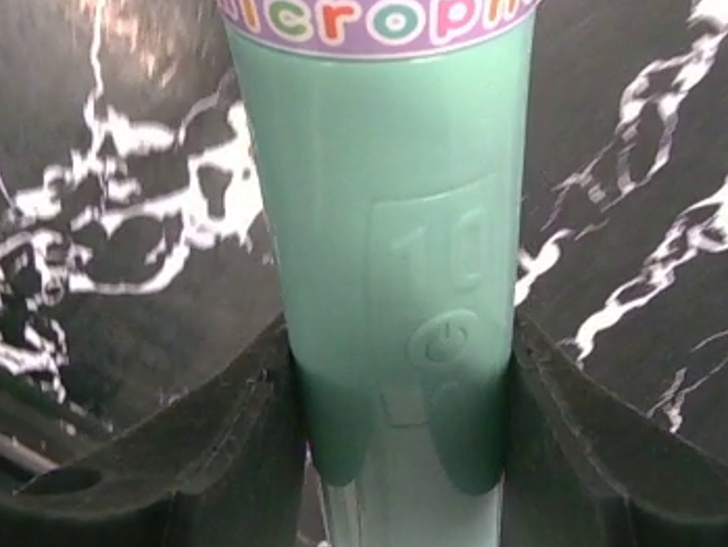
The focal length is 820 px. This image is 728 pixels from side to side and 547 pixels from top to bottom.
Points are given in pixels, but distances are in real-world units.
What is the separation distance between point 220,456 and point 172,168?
169 millimetres

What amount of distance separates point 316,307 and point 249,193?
0.147m

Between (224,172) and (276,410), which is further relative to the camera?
(224,172)

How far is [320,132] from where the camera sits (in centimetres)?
8.3

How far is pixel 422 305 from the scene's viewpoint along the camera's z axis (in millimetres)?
99

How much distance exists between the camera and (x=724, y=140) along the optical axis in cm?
25.2

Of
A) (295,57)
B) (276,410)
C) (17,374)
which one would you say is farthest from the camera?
(17,374)

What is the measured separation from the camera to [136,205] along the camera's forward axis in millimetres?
244

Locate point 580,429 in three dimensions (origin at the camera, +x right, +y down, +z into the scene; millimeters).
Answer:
(24, 17, 89)

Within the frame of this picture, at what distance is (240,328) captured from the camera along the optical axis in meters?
0.267

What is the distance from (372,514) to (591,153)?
0.157m

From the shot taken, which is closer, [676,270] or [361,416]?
[361,416]

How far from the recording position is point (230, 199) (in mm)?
246

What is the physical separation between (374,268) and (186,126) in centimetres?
15.5

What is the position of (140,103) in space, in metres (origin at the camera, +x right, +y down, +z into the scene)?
(-0.062, -0.048, 0.230)

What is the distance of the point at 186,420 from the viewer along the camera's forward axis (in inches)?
3.69

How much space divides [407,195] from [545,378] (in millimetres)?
34

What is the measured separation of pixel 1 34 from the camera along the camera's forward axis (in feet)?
0.716

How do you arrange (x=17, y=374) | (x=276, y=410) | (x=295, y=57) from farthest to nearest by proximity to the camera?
(x=17, y=374) → (x=276, y=410) → (x=295, y=57)

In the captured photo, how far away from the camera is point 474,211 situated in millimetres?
93

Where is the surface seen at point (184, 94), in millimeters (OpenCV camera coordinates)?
(-50, -50, 230)

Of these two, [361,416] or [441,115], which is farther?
[361,416]

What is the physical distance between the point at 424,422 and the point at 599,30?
6.35 inches
